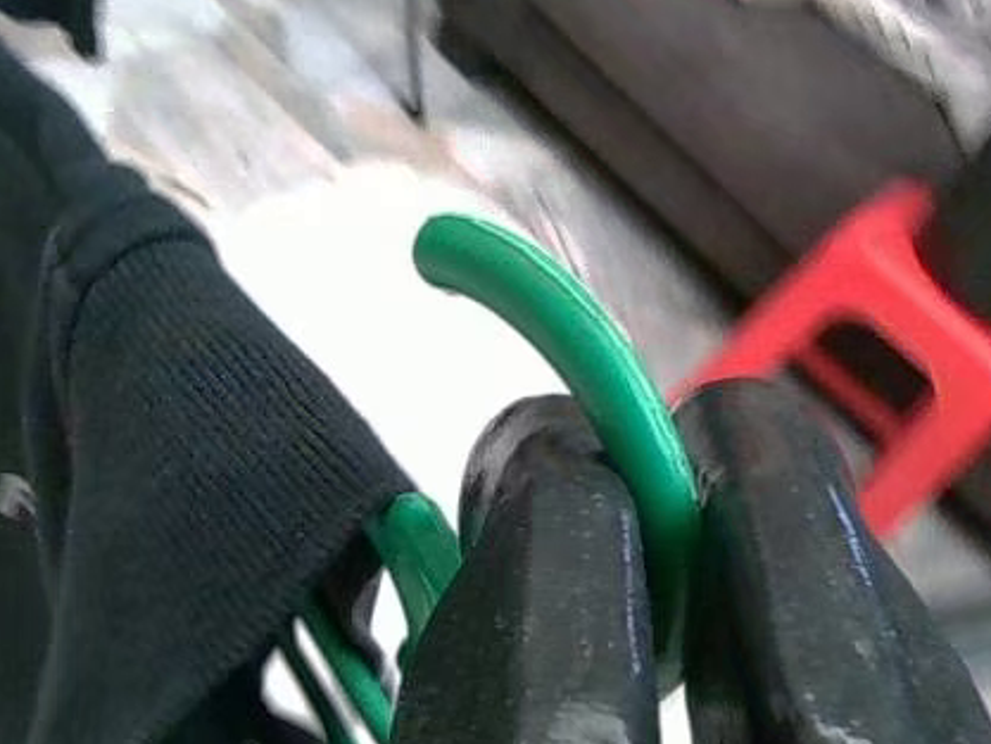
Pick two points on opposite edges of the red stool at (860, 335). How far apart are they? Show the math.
Physical size ~ 28.9 cm
Opposite edges: (793, 268), (978, 453)
Size in the image = sqrt((978 - 793)**2 + (453 - 268)**2) = 262 px
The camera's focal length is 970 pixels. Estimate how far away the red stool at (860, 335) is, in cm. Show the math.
Depth = focal length * physical size / size in the image = 970 * 28.9 / 262 = 107.0 cm
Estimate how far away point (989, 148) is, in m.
0.957
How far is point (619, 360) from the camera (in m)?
0.079
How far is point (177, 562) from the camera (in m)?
0.108
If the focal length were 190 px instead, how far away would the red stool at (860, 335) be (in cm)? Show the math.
Depth = focal length * physical size / size in the image = 190 * 28.9 / 262 = 21.0 cm
